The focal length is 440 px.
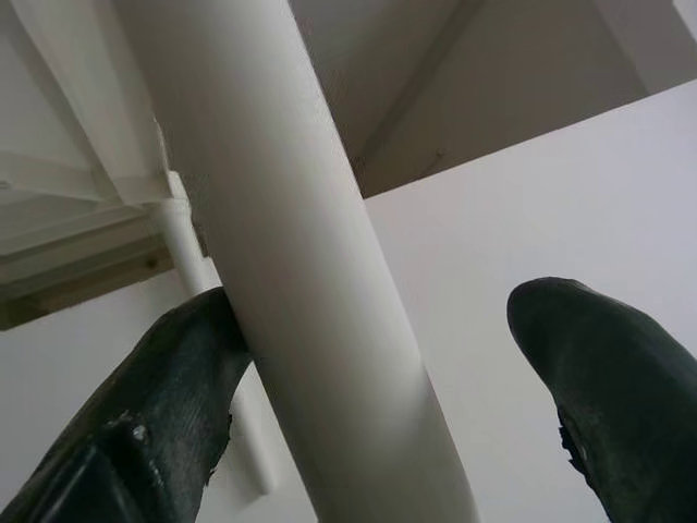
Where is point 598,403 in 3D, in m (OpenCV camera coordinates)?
(0.040, 0.024, 0.070)

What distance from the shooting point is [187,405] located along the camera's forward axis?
0.065m

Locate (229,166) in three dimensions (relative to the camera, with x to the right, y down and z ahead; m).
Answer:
(-0.021, -0.016, 0.077)

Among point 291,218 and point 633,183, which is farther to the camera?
point 633,183

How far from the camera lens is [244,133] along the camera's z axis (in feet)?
0.250

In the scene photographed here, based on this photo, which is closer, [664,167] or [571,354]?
[571,354]

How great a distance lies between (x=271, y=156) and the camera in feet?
0.254

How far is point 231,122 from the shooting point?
2.99 inches

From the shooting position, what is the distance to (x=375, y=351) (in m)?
0.082

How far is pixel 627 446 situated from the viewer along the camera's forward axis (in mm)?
64

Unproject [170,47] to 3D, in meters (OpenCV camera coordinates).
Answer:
(-0.030, -0.036, 0.075)

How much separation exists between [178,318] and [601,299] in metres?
0.075

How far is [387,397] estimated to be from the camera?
0.080 metres

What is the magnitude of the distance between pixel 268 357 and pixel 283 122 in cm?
4.3

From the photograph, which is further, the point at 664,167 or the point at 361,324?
the point at 664,167

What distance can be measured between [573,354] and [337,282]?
0.143 ft

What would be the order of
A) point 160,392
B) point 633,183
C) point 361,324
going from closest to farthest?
point 160,392 → point 361,324 → point 633,183

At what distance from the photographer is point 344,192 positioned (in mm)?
85

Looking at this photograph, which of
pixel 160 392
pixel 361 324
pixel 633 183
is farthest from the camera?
pixel 633 183

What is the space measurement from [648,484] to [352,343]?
0.158 feet

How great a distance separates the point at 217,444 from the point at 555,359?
63mm

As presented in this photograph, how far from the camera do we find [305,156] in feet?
0.264
